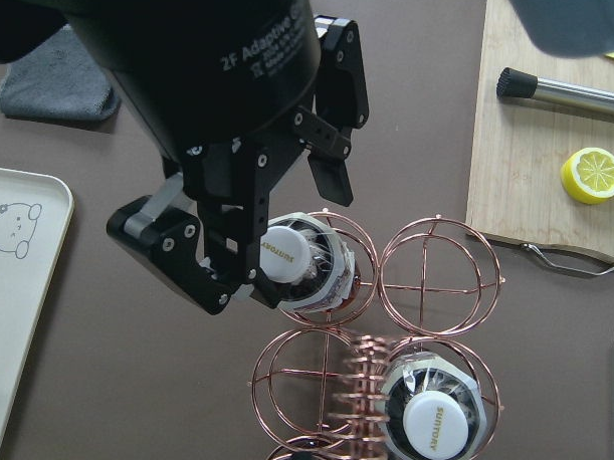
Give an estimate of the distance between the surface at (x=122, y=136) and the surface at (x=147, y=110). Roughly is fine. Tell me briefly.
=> The 3D distance between the surface at (x=122, y=136) and the surface at (x=147, y=110) comes to 40 cm.
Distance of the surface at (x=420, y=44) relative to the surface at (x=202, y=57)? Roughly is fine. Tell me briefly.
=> Taking depth into account, the surface at (x=202, y=57) and the surface at (x=420, y=44) are 50 cm apart.
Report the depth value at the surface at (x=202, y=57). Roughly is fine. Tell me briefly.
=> From the lens, the surface at (x=202, y=57) is about 14 cm away.
